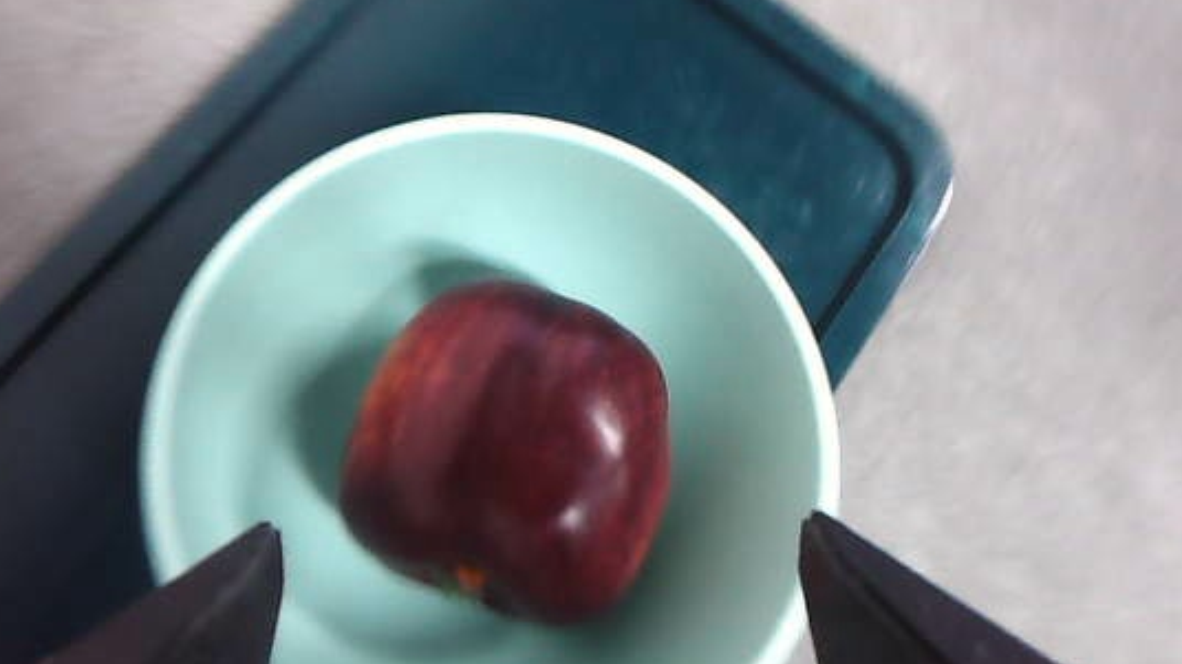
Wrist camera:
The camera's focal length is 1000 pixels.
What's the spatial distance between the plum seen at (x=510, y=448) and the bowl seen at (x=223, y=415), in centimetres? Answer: Estimated: 5.6 centimetres.
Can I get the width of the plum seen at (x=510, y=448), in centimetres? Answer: Somewhere near 6.4 centimetres.
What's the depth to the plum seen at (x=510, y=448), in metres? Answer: 0.186 metres.
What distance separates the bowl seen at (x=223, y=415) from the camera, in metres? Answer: Around 0.193 metres.
